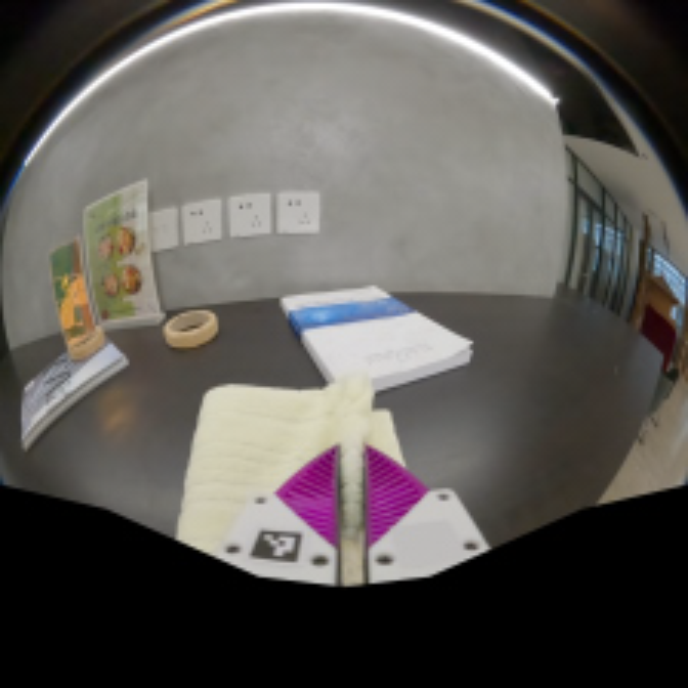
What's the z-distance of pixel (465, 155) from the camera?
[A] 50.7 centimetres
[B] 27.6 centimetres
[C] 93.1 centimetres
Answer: A
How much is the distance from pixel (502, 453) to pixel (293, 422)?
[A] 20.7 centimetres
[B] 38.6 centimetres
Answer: A
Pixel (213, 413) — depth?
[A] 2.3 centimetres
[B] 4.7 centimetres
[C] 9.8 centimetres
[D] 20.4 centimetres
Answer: D
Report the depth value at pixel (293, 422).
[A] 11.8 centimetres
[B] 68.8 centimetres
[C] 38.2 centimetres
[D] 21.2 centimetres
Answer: D
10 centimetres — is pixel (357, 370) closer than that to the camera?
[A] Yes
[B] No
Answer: B
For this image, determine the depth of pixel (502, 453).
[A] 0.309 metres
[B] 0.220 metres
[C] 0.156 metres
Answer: B
